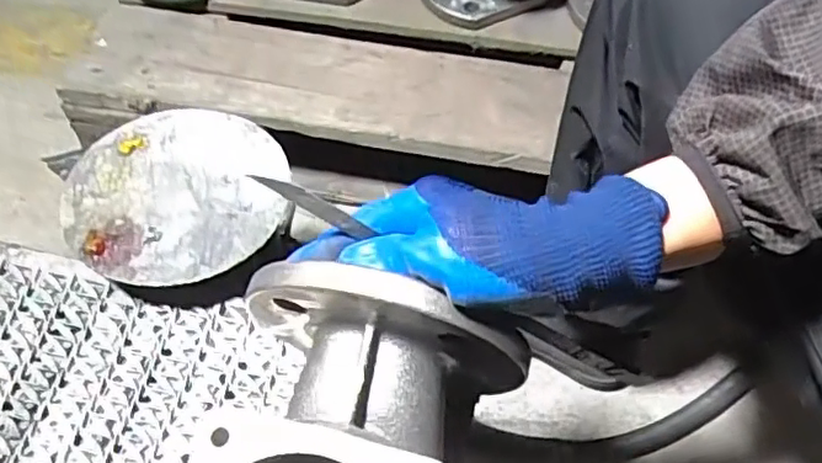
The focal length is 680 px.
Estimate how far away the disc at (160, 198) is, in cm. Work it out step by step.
Opposite edges: (60, 201), (288, 201)
Actual size ≈ 17.2 cm
Apparent size = 288 − 60 = 228 px
Depth = focal length × actual size / apparent size = 680 × 17.2 / 228 = 51.3 cm
